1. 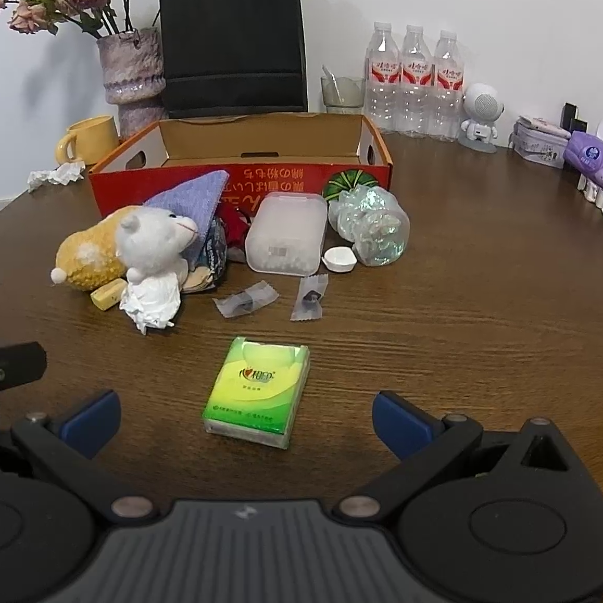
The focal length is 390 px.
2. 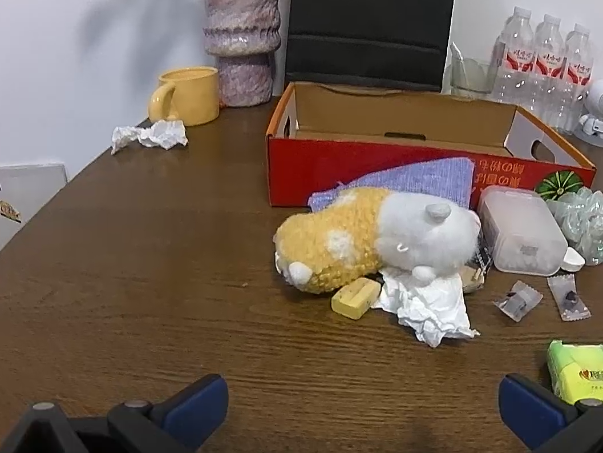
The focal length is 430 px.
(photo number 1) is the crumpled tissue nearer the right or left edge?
left
